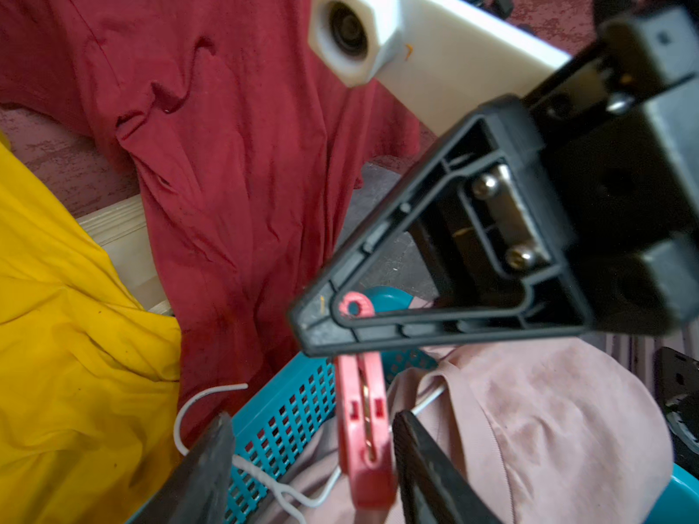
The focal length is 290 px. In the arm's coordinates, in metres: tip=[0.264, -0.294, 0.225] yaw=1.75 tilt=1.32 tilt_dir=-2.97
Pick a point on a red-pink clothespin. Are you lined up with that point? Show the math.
Red-pink clothespin: pixel (358, 372)
Where the gripper would land, going straight down: (314, 426)
Offset right in the picture ≈ 0.012 m
Offset up in the picture ≈ 0.004 m
Picture right, in the arm's axes = (cos(yaw), sin(yaw)) = (cos(1.75), sin(1.75)) = (-0.178, 0.984)
Picture up, in the arm's axes = (-sin(yaw), cos(yaw)) = (-0.984, -0.178)
Move = offset right × picture right + offset up × picture up = 0.012 × (-0.178, 0.984) + 0.004 × (-0.984, -0.178) = (-0.006, 0.011) m
Target = tip + move = (0.264, -0.294) + (-0.006, 0.011) = (0.258, -0.283) m
Distance to move = √((-0.006)² + 0.011²) = 0.013 m
Lined up (within 0.02 m)? 0.013 < 0.02, so yes
